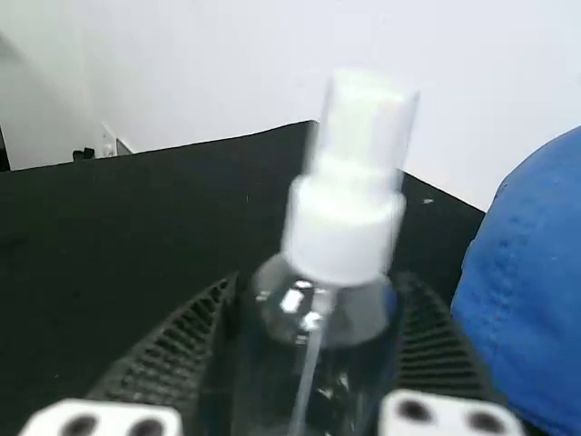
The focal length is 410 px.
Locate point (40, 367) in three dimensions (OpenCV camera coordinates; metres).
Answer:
(-0.108, 0.067, 0.182)

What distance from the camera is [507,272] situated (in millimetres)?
183

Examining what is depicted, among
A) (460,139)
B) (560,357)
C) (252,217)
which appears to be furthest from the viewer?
(460,139)

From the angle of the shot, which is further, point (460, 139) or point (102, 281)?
point (460, 139)

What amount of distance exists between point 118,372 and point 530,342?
162mm

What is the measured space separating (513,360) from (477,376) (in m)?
0.111

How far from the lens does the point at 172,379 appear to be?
8.7 centimetres

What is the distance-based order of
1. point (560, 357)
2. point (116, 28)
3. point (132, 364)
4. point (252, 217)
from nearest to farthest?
point (132, 364) < point (560, 357) < point (252, 217) < point (116, 28)

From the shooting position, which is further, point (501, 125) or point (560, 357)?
point (501, 125)

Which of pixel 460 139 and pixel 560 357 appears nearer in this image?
pixel 560 357

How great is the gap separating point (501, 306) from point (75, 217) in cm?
25.1

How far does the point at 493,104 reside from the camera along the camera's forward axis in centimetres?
36.5

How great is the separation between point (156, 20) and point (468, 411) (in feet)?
2.458

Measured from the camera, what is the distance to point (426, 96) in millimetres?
406

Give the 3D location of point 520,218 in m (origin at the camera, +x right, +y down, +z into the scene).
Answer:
(0.105, 0.002, 0.185)

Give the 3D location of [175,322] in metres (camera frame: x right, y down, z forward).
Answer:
(-0.027, 0.026, 0.101)

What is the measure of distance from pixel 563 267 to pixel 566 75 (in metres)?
0.230

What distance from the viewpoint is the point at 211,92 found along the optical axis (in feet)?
2.133

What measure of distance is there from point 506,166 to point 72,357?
36.6 centimetres

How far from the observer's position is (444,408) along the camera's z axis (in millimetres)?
75

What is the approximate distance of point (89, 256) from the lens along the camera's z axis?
242 mm

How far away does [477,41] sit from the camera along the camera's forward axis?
35.7 centimetres

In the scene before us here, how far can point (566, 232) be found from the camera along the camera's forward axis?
6.56 inches
